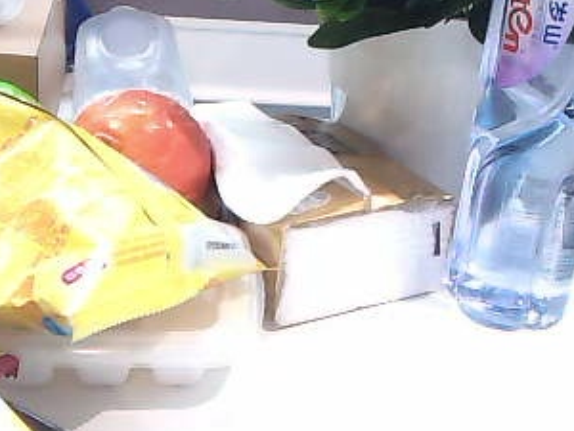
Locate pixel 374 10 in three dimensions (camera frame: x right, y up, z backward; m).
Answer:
(0.040, 0.094, -0.400)

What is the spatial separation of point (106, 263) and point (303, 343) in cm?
14.1

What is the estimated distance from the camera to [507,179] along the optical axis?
39.9cm

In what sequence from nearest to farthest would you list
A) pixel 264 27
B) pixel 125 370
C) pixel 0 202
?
pixel 0 202
pixel 125 370
pixel 264 27

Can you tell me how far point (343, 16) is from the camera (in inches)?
15.75

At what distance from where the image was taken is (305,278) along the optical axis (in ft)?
1.35

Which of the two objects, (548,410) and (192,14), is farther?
(192,14)

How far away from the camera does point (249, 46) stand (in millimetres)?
725

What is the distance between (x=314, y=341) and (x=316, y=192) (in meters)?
0.07

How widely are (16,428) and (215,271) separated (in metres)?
0.15

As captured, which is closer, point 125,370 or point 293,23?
point 125,370

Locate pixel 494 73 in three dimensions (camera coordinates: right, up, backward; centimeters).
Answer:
(9.2, 6.3, -38.4)

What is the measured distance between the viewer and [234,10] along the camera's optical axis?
2.380 feet

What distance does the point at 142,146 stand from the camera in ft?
1.40

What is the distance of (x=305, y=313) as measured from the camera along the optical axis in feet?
1.38

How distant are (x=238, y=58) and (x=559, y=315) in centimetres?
38.8

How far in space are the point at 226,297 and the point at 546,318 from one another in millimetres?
166

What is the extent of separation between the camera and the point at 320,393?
1.233ft

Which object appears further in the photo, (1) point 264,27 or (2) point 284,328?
(1) point 264,27

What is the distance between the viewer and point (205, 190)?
450 millimetres

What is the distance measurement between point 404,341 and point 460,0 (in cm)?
16.0

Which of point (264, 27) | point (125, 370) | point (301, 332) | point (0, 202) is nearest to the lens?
point (0, 202)

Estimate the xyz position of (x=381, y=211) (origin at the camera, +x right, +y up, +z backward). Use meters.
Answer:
(0.046, 0.002, -0.417)
